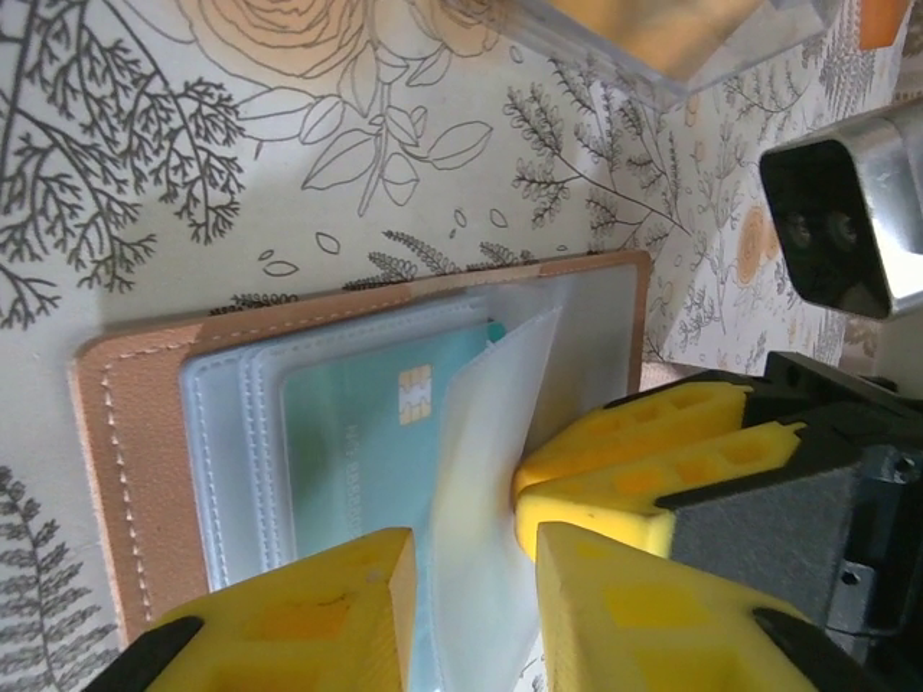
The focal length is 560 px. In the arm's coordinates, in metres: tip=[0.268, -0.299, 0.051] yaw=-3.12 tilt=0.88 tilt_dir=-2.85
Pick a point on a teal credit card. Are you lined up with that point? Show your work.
Teal credit card: pixel (364, 414)
Where the gripper would land, going straight down: (368, 498)
Gap right in the image: about 0.000 m
Gap up in the image: about 0.018 m
Image right, in the arm's axes = (cos(yaw), sin(yaw)) = (cos(-3.12), sin(-3.12)) = (-1.000, -0.022)
Image up, in the arm's axes = (-sin(yaw), cos(yaw)) = (0.022, -1.000)
Move = gap right * image right + gap up * image up = 0.000 * (-1.000, -0.022) + 0.018 * (0.022, -1.000) = (0.000, -0.018) m
Goal = tip + move = (0.268, -0.299) + (0.000, -0.018) = (0.268, -0.317) m
Distance to move = sqrt(0.000^2 + (-0.018)^2) = 0.018 m
Lined up (within 0.02 m)? 0.018 < 0.02, so yes
